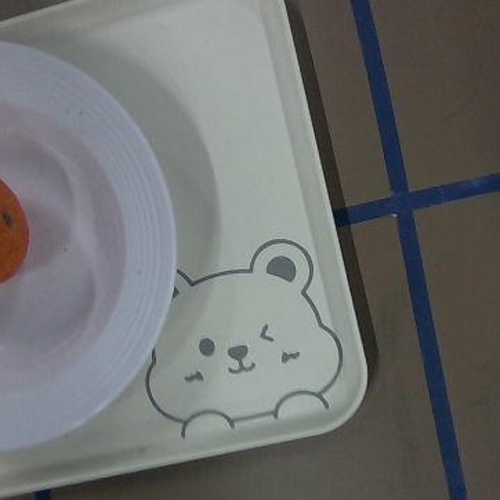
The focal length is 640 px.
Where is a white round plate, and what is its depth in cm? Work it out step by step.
Location: (0, 368)
Edge pixels: (27, 49), (27, 445)
Apparent size = 445 - 49 = 396 px
Actual size: about 22.1 cm
Distance = focal length * actual size / apparent size = 640 * 22.1 / 396 = 35.7 cm
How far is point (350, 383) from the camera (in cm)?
36.4
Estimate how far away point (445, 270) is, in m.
0.358
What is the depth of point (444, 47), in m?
0.352
